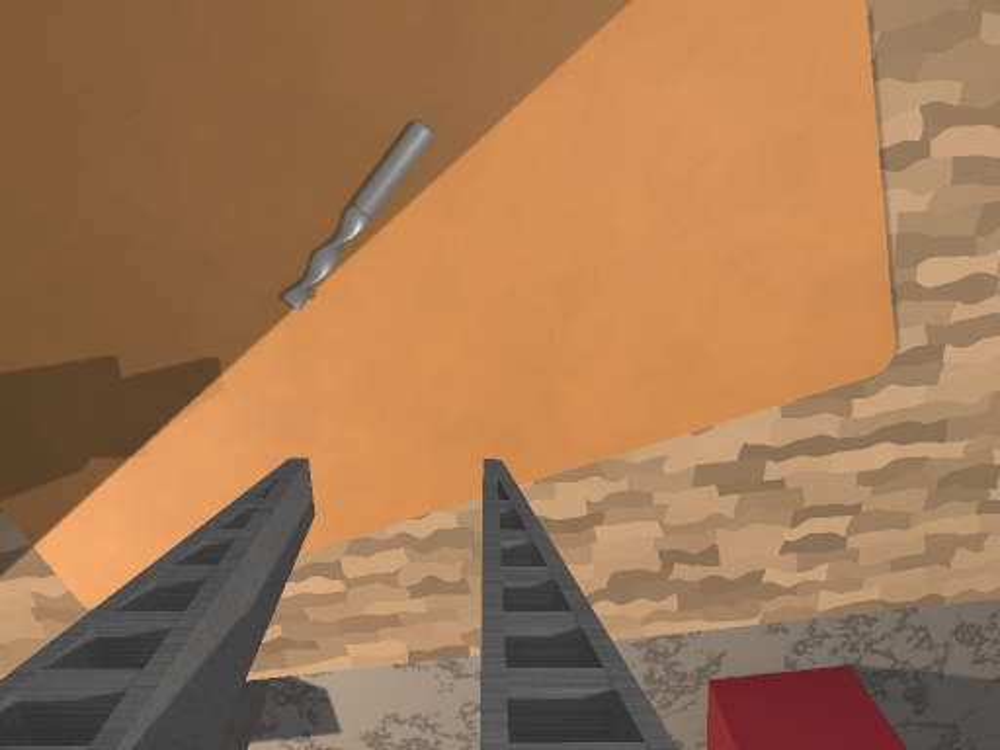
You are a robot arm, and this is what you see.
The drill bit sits 20.3cm from the gripper's fingertips.
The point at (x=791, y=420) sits 31.1cm from the gripper's fingertips.
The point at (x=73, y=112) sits 29.0cm from the gripper's fingertips.
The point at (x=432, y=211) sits 21.0cm from the gripper's fingertips.
